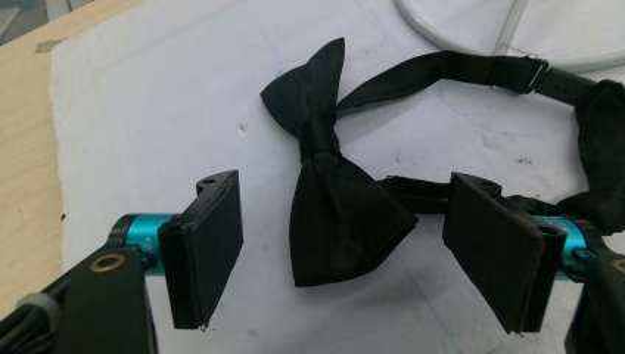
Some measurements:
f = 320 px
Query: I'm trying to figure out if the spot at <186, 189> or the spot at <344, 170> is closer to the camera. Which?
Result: spot at <344, 170>
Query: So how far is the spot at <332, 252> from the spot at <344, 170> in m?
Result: 0.030
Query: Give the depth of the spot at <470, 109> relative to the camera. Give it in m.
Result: 0.137
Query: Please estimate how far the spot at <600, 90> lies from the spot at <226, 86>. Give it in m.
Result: 0.161
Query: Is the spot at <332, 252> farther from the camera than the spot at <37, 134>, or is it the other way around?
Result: spot at <37, 134>
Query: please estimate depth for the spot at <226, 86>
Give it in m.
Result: 0.170
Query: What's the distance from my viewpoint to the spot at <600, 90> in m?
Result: 0.115
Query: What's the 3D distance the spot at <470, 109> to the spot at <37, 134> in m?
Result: 0.257
